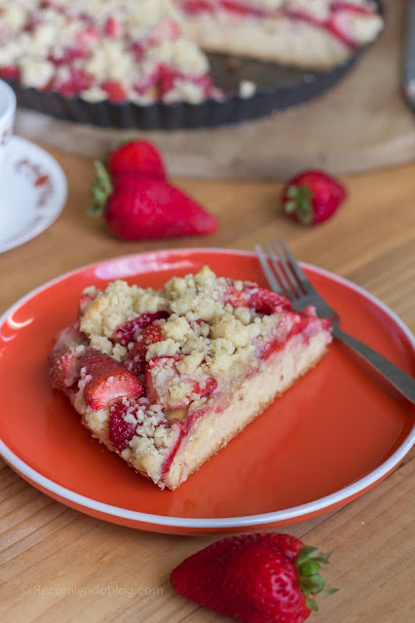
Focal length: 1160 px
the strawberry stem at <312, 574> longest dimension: 23 mm
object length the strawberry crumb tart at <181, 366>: 117 mm
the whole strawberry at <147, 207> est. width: 34 mm
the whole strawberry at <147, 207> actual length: 67 mm
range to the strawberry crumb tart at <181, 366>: 465 mm
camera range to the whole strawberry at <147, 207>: 600 mm
